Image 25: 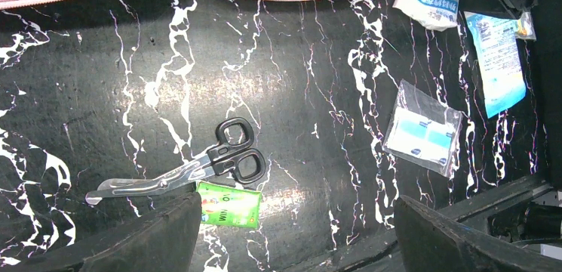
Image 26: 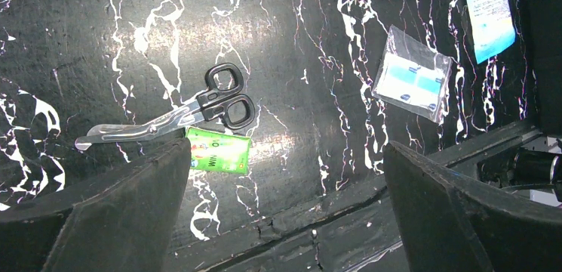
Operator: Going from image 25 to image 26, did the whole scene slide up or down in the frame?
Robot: Up
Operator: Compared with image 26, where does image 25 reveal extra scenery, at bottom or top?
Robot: Top
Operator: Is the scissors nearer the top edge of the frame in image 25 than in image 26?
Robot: No
